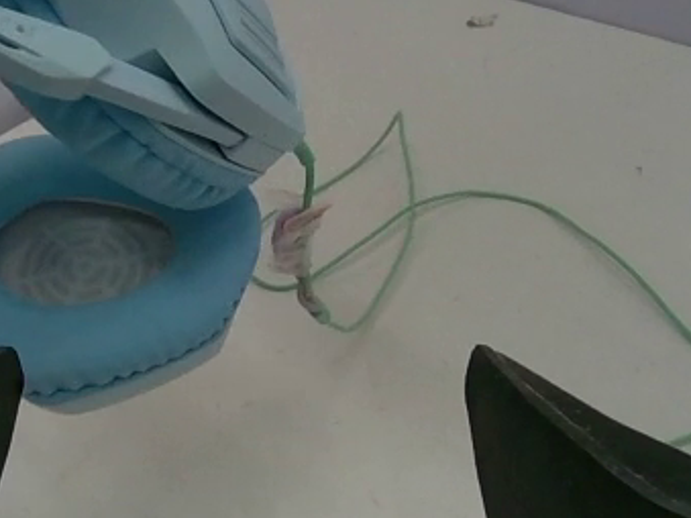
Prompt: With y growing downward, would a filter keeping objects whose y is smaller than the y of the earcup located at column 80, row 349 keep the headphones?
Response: yes

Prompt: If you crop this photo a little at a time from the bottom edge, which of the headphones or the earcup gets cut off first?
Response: the earcup

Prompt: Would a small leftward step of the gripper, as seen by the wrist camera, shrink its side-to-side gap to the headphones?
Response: yes

